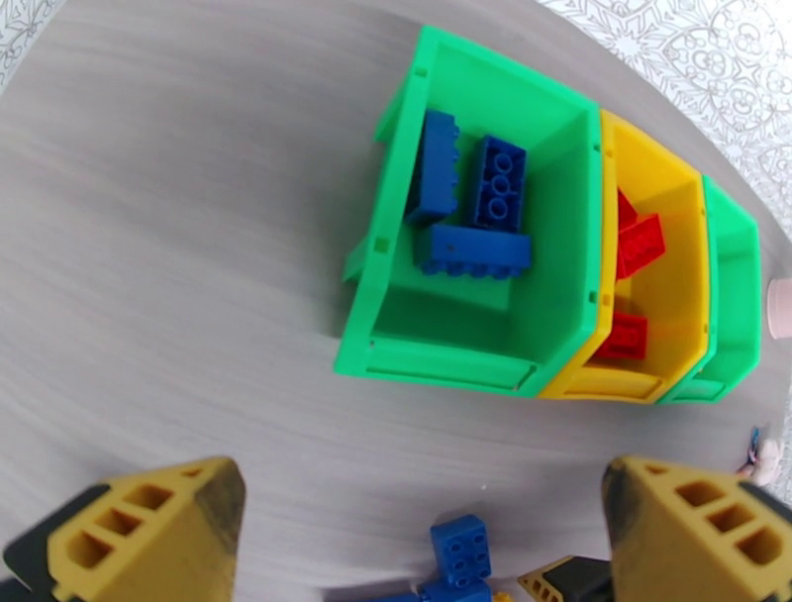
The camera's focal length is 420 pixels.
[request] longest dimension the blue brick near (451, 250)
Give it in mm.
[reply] 68
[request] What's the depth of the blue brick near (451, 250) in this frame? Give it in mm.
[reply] 224
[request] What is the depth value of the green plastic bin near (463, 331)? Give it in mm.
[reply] 256
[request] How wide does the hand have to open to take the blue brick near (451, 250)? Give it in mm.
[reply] 27
